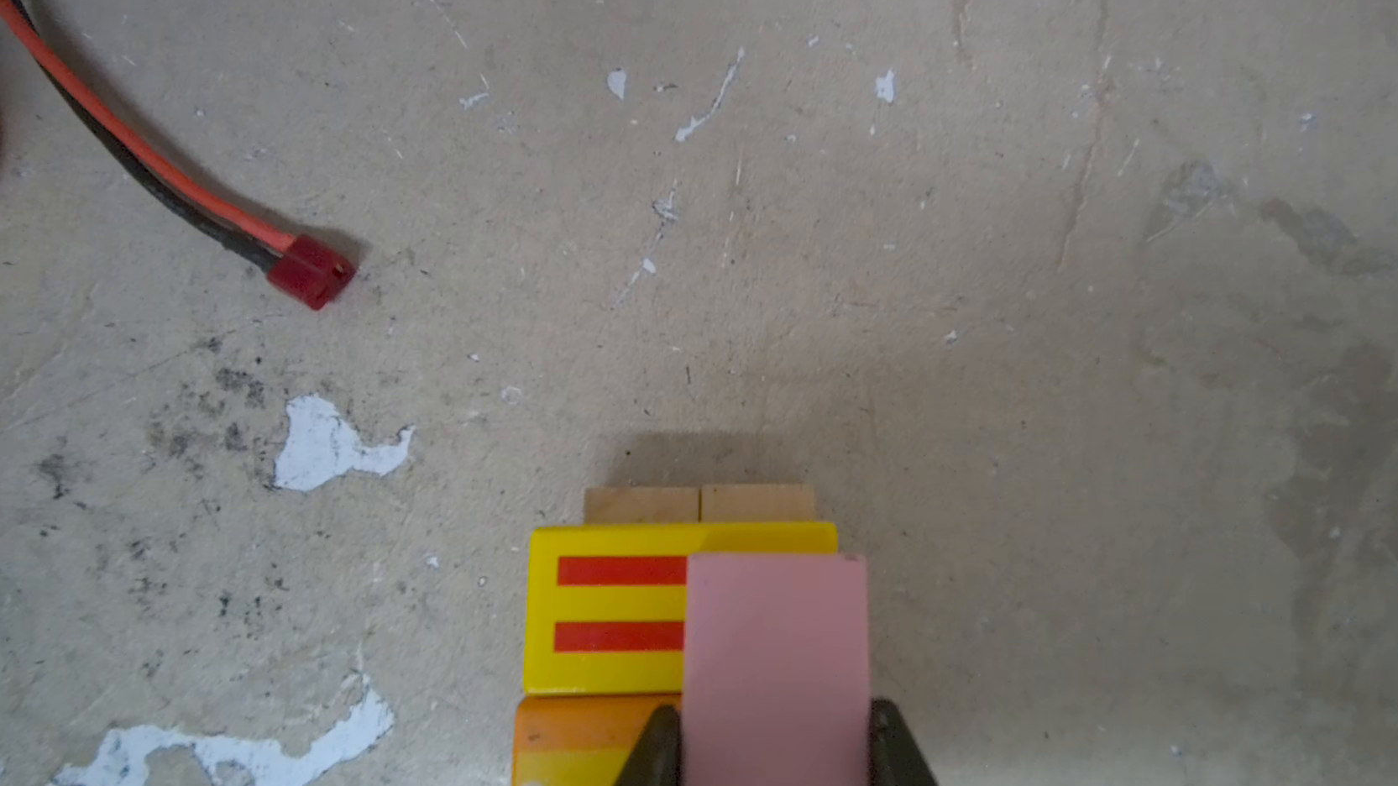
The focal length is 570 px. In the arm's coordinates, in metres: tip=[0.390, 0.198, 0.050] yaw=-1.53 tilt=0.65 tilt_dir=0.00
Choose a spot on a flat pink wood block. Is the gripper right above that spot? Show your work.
Flat pink wood block: at (775, 632)
Spot straight below the gripper: (758, 742)
Error right in the picture ~ 0.003 m
Error up in the picture ~ 0.017 m
Picture right, in the arm's axes = (cos(yaw), sin(yaw)) = (cos(-1.53), sin(-1.53)) = (0.041, -0.999)
Picture up, in the arm's axes = (-sin(yaw), cos(yaw)) = (0.999, 0.041)
Move = error right * picture right + error up * picture up = 0.003 * (0.041, -0.999) + 0.017 * (0.999, 0.041) = (0.017, -0.002) m
Target = tip + move = (0.390, 0.198) + (0.017, -0.002) = (0.407, 0.196) m
Distance to move = sqrt(0.017**2 + (-0.002)**2) = 0.017 m
Lined up (within 0.02 m)? 0.017 < 0.02, so yes
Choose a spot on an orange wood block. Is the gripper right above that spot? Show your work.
Orange wood block: at (571, 756)
Spot straight below the gripper: (758, 742)
Error right in the picture ~ -0.032 m
Error up in the picture ~ -0.005 m
Picture right, in the arm's axes = (cos(yaw), sin(yaw)) = (cos(-1.53), sin(-1.53)) = (0.041, -0.999)
Picture up, in the arm's axes = (-sin(yaw), cos(yaw)) = (0.999, 0.041)
Move = error right * picture right + error up * picture up = -0.032 * (0.041, -0.999) + (-0.005) * (0.999, 0.041) = (-0.006, 0.032) m
Target = tip + move = (0.390, 0.198) + (-0.006, 0.032) = (0.384, 0.230) m
Distance to move = sqrt((-0.006)**2 + 0.032**2) = 0.033 m
Lined up (within 0.02 m)? 0.033 >= 0.02, so no
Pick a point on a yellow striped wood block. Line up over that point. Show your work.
Yellow striped wood block: at (604, 607)
Spot straight below the gripper: (758, 742)
Error right in the picture ~ -0.028 m
Error up in the picture ~ 0.019 m
Picture right, in the arm's axes = (cos(yaw), sin(yaw)) = (cos(-1.53), sin(-1.53)) = (0.041, -0.999)
Picture up, in the arm's axes = (-sin(yaw), cos(yaw)) = (0.999, 0.041)
Move = error right * picture right + error up * picture up = -0.028 * (0.041, -0.999) + 0.019 * (0.999, 0.041) = (0.018, 0.029) m
Target = tip + move = (0.390, 0.198) + (0.018, 0.029) = (0.408, 0.227) m
Distance to move = sqrt(0.018**2 + 0.029**2) = 0.034 m
Already lined up (within 0.02 m)? 0.034 >= 0.02, so no
